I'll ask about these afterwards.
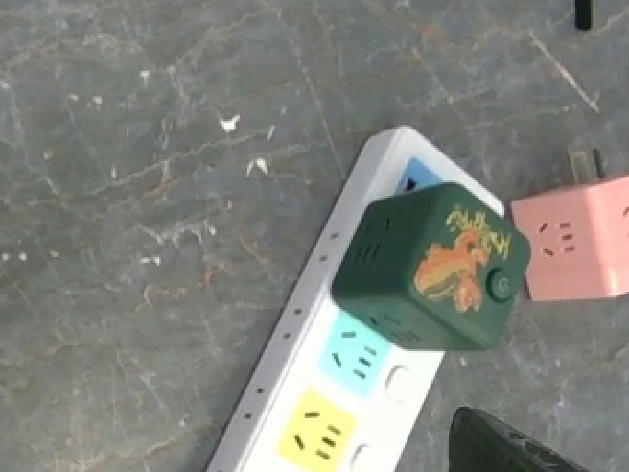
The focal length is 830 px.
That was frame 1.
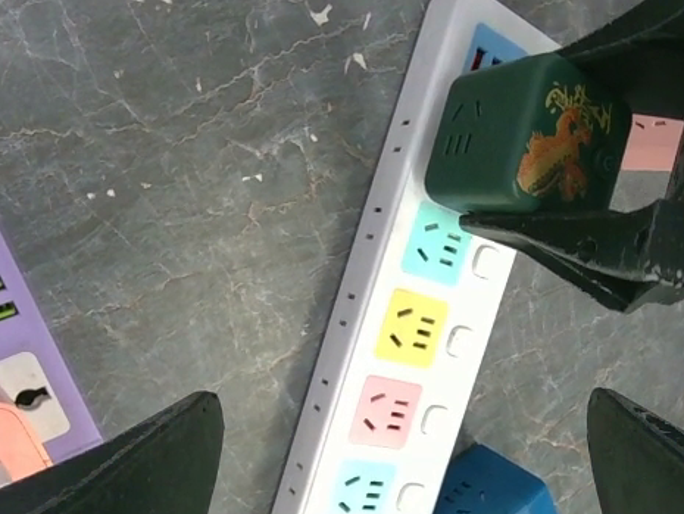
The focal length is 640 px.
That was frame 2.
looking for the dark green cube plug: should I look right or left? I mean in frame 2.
right
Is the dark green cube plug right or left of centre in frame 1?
right
